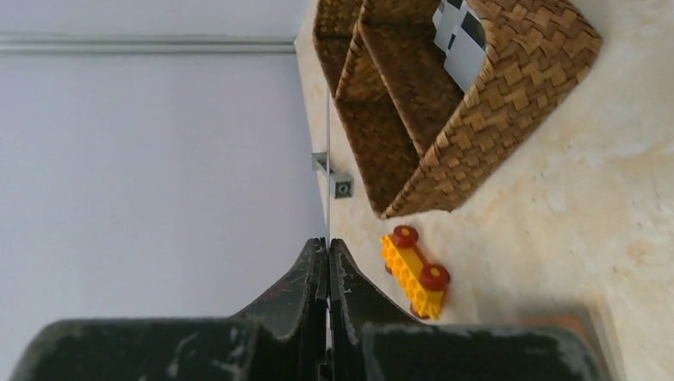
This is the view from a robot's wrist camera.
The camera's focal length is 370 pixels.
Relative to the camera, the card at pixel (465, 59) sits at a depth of 0.292 metres.
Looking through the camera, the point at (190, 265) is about 0.717 metres away.
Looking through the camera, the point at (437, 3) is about 0.326 metres away.
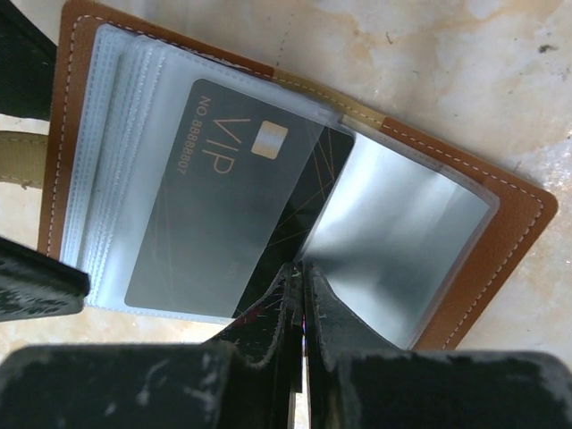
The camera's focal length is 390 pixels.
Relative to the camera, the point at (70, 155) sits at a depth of 0.119 metres.
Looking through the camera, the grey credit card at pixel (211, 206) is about 0.129 metres away.
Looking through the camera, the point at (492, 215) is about 0.117 metres away.
